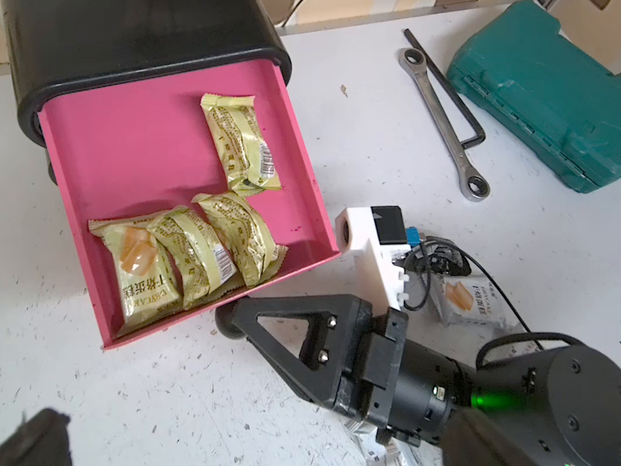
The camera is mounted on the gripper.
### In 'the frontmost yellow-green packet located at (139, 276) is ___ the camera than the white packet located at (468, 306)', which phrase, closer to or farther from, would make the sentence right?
closer to

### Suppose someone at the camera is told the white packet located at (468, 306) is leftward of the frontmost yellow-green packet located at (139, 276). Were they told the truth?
no

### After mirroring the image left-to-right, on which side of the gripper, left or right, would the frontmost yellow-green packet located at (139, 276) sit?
right

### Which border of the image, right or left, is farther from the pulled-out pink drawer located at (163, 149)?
right

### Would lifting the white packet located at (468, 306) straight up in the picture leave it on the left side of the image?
no

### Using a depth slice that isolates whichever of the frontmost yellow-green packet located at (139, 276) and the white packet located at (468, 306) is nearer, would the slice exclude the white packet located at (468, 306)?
yes

